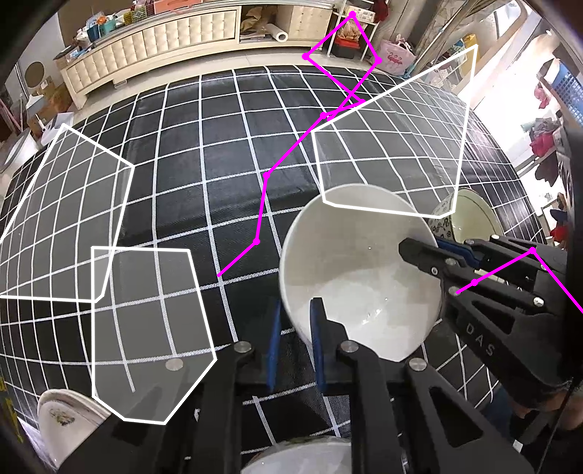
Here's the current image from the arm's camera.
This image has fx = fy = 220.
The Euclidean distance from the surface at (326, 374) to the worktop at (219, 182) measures 169mm.
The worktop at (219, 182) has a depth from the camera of 181mm.
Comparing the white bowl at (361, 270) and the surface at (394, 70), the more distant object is the surface at (394, 70).
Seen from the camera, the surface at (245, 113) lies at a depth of 215mm.
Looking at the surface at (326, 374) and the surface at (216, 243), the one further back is the surface at (216, 243).
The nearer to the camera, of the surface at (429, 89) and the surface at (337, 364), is the surface at (337, 364).
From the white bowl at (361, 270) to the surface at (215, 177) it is 144mm.
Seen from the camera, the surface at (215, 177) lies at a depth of 182mm.
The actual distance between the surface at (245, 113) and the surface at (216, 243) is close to 154mm.
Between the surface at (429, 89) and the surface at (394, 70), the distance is 1248mm.
